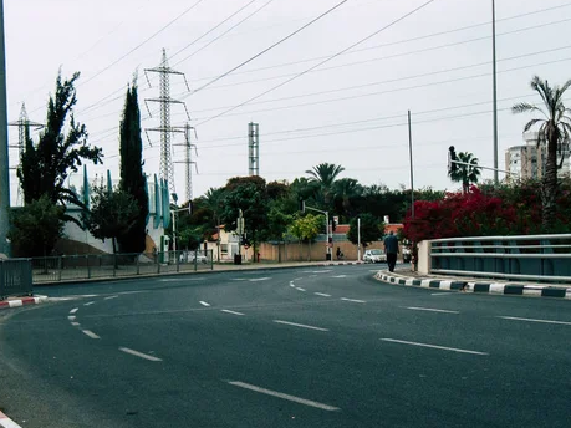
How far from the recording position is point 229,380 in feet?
31.4

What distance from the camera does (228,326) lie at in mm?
15404

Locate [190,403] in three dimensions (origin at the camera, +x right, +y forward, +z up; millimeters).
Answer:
(-912, 8355, -1832)

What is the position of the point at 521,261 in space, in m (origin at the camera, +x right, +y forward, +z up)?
(6.46, 23.49, -1.31)

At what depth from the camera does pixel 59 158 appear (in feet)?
181

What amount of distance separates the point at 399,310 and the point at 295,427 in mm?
10424

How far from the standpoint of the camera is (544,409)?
288 inches

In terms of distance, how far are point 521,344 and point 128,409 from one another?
18.5ft

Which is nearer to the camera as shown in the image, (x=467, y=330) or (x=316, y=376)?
(x=316, y=376)

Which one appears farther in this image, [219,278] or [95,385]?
[219,278]

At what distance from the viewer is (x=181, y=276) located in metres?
47.6

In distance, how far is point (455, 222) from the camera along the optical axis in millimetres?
32318

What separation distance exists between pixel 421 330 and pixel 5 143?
16.5 metres

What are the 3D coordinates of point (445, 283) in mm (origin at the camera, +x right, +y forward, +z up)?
(4792, 25723, -2062)

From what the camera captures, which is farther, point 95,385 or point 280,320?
point 280,320

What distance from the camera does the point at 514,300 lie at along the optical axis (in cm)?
1915

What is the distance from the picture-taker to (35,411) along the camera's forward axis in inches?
328

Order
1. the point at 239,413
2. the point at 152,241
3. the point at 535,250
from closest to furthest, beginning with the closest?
the point at 239,413 → the point at 535,250 → the point at 152,241

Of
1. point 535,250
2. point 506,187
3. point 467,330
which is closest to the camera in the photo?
point 467,330

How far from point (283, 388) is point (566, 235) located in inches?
525

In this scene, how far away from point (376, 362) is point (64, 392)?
142 inches

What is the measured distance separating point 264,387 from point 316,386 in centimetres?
55

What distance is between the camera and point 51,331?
15.9 m
